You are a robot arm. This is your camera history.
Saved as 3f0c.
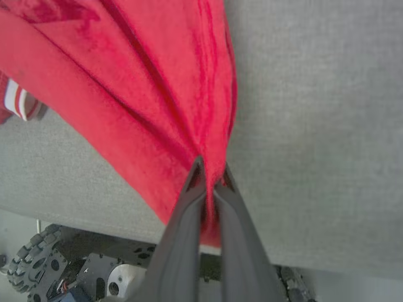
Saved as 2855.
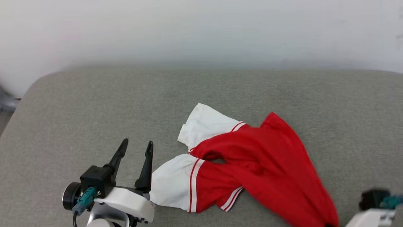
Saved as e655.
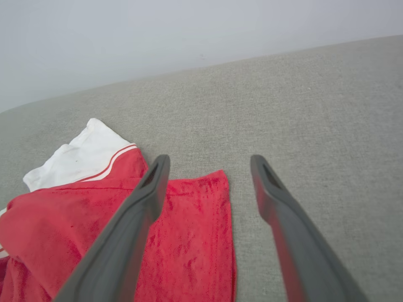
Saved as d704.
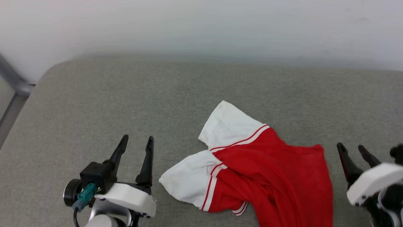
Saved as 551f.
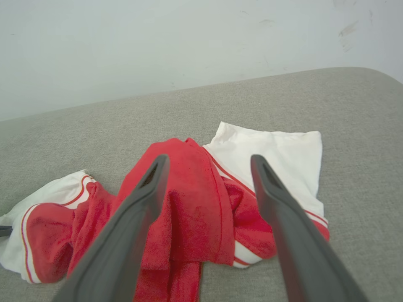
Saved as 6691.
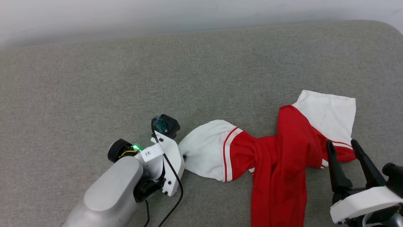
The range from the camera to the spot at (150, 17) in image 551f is 19.0 in.
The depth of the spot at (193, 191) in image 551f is 6.1 in.
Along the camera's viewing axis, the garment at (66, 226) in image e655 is 7.0 in out.
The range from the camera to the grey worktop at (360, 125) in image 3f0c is 4.8 in.
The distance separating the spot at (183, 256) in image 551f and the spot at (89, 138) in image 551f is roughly 10.5 in.
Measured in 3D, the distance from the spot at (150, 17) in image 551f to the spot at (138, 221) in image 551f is 21.5 in.
